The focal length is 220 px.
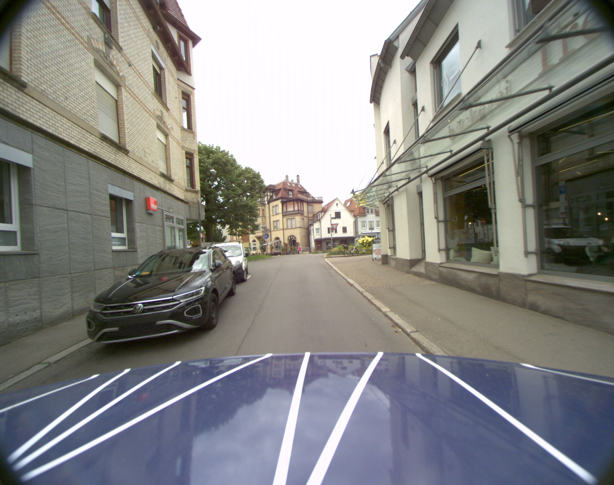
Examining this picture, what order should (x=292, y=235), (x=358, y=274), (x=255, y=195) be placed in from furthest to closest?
(x=292, y=235) > (x=255, y=195) > (x=358, y=274)

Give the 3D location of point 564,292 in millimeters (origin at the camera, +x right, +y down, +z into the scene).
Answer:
(3794, 706, 3196)

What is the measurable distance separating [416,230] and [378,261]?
616cm

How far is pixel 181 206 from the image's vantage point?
431 inches

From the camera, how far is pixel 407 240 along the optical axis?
25.7 ft

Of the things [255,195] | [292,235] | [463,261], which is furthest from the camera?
[292,235]

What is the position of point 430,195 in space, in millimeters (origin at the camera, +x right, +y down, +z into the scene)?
(3549, -1447, 6274)

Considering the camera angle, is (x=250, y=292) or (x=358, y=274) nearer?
(x=250, y=292)

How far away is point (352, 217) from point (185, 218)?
33.7 meters

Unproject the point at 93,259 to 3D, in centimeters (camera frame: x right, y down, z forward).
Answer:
(-553, 37, 555)

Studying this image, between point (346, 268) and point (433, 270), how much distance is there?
587 centimetres

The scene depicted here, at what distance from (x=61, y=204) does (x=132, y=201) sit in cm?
253

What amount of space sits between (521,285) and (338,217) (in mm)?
37785

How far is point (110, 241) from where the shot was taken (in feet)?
21.4

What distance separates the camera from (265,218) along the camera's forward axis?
157ft

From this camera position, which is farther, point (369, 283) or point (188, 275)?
point (369, 283)

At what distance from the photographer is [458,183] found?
598 cm

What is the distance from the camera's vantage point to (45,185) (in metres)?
4.49

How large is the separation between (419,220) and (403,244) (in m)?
1.04

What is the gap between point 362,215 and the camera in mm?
41872

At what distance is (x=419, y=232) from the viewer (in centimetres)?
777

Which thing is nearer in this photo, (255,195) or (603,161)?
(603,161)

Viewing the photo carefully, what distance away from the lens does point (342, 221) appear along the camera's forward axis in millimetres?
41041
